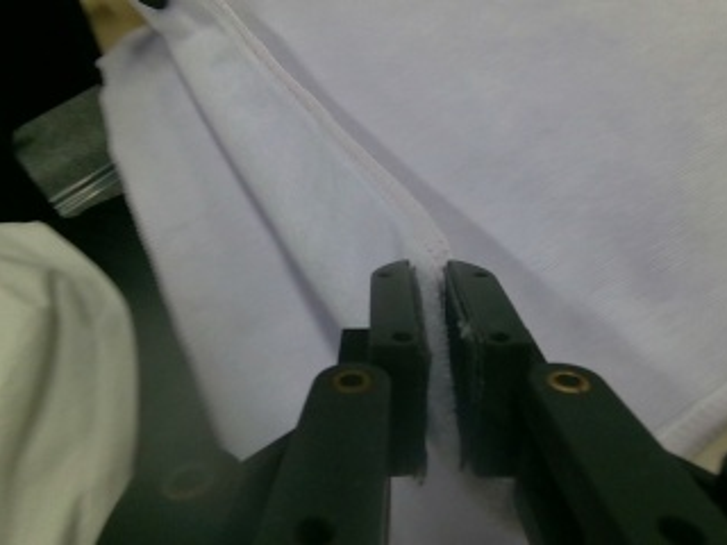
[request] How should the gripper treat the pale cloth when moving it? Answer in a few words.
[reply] Keep a firm grip and move slowly.
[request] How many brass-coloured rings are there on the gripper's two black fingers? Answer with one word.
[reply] Two
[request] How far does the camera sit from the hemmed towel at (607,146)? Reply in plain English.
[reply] In camera coordinates, the hemmed towel at (607,146) has a depth of 168mm.
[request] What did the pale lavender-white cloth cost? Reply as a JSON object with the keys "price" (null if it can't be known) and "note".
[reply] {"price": null, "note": "The photo doesn't show what the cloth cost."}
